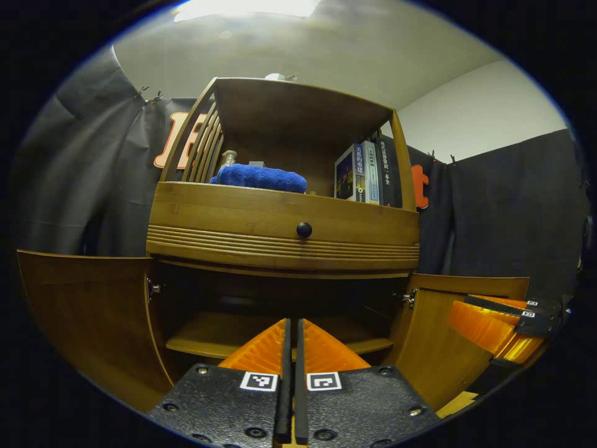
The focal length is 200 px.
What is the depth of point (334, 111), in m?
0.523
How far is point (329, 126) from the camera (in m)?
0.603
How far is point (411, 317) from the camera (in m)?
0.334
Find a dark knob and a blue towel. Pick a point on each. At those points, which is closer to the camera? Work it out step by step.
Dark knob: at (305, 228), depth ≈ 31.0 cm
Blue towel: at (238, 175), depth ≈ 34.6 cm
Comparison: 31.0 < 34.6
Closer to the camera: dark knob
